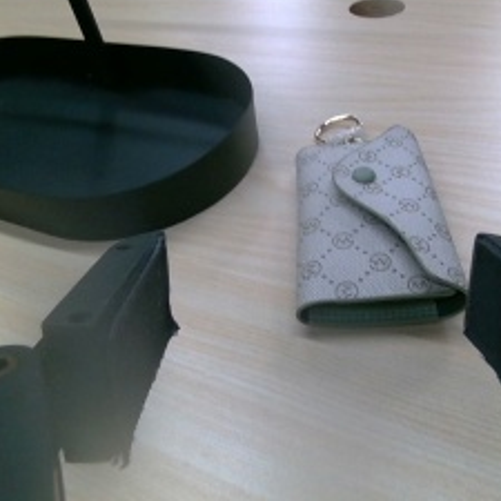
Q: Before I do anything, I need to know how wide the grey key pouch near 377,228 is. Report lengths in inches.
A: roughly 2.5 inches
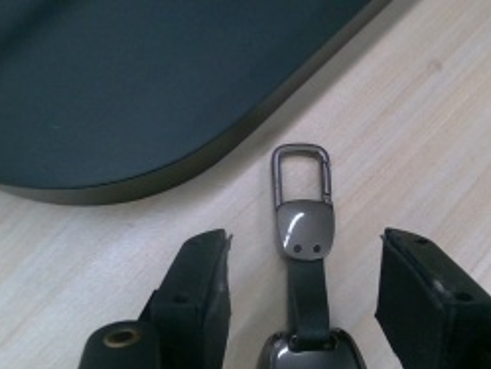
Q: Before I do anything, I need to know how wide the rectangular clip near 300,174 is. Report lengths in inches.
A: roughly 0.8 inches
